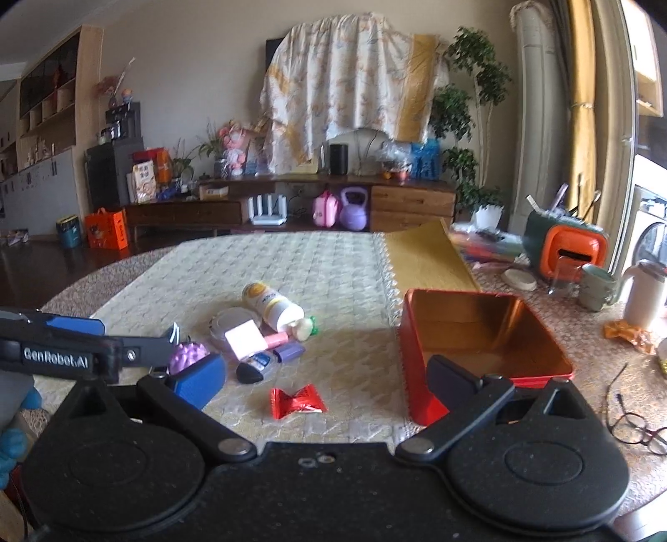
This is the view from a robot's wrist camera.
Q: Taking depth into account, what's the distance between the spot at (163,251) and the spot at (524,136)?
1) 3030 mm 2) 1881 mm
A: 2
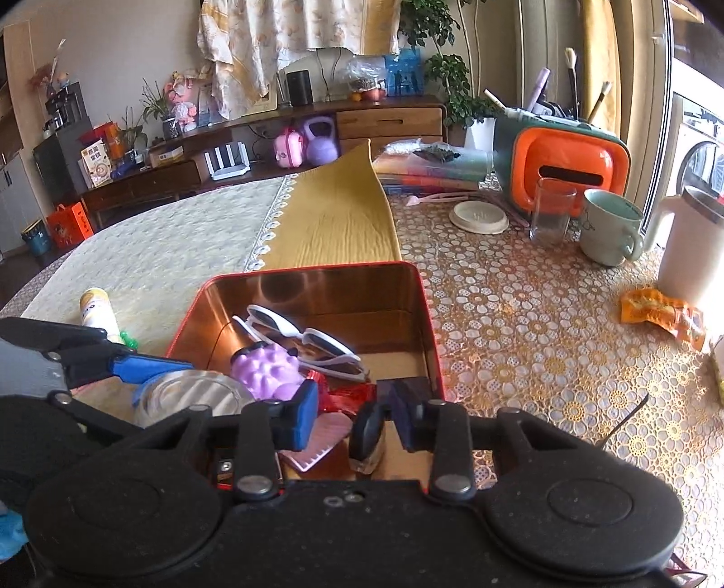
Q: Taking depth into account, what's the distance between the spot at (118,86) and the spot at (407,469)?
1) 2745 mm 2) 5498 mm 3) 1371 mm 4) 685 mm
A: 1
